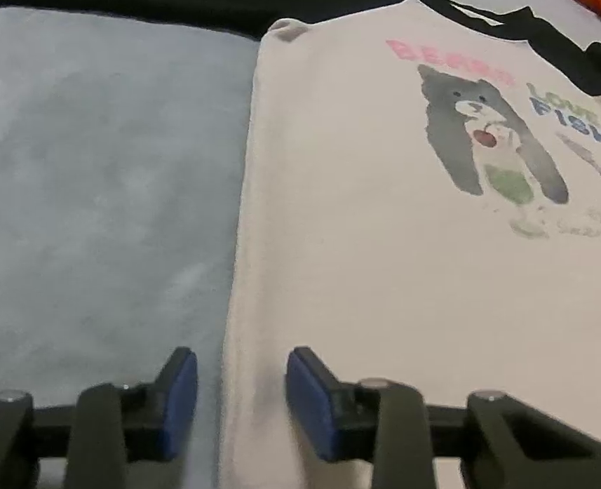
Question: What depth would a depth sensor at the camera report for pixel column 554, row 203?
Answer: About 28.3 centimeters

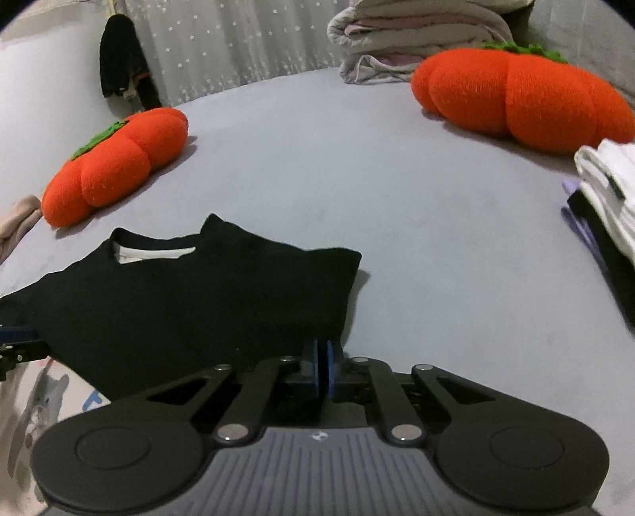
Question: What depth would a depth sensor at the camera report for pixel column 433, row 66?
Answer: About 32.8 centimeters

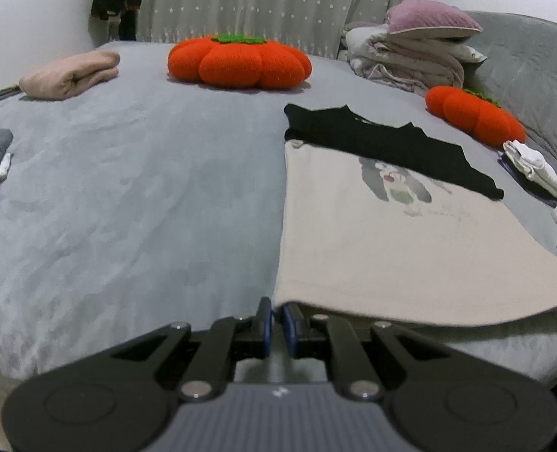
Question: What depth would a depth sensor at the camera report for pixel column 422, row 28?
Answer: About 82.9 centimeters

